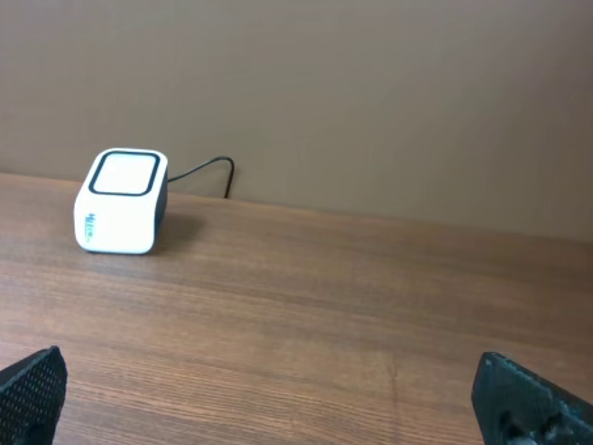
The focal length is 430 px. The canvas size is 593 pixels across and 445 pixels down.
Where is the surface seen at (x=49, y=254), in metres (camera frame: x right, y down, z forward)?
(-0.277, 0.036, 0.456)

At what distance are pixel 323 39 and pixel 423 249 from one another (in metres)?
0.296

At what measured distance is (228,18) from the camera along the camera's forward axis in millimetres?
529

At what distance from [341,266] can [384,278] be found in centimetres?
5.0

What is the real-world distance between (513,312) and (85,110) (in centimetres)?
60.8

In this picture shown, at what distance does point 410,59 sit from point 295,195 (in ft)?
0.785

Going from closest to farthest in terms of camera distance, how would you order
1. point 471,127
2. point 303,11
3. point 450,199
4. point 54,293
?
point 54,293 < point 303,11 < point 471,127 < point 450,199

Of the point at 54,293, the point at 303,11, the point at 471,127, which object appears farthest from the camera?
the point at 471,127

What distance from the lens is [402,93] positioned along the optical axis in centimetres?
55.8

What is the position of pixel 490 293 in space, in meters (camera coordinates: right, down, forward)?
(0.214, 0.079, 0.484)

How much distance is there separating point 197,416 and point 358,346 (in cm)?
15.4

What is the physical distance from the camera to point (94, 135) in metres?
0.612

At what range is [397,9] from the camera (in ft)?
1.683

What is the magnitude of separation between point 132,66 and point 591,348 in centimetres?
62.0

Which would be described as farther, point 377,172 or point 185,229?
point 377,172

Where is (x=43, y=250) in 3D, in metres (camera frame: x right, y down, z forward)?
(-0.287, 0.032, 0.463)

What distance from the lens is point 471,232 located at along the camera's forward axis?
0.624 metres

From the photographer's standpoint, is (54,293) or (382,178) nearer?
(54,293)

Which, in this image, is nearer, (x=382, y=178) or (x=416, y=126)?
(x=416, y=126)

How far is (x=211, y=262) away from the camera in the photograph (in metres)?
0.479

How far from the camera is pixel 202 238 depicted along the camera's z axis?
52.6 cm

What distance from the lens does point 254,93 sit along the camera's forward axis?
0.569 m

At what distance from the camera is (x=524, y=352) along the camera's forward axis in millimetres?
402
